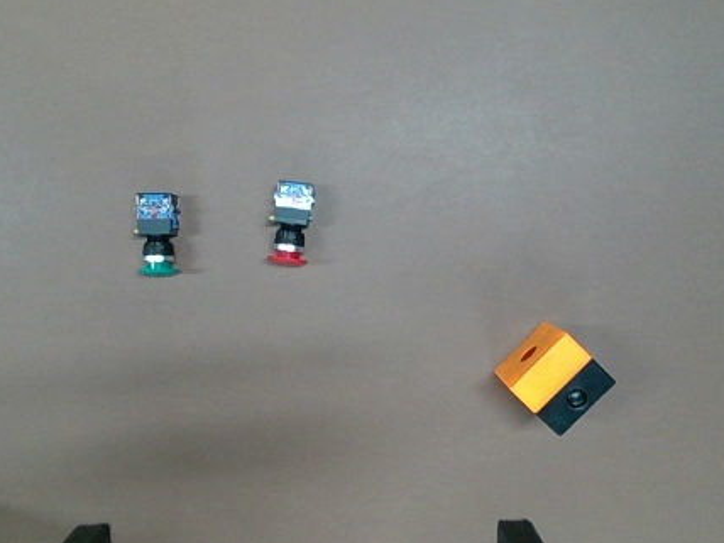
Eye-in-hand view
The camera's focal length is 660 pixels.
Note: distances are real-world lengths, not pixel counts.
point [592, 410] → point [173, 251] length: 45.0 cm
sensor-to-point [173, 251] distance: 64.2 cm
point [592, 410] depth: 66.2 cm
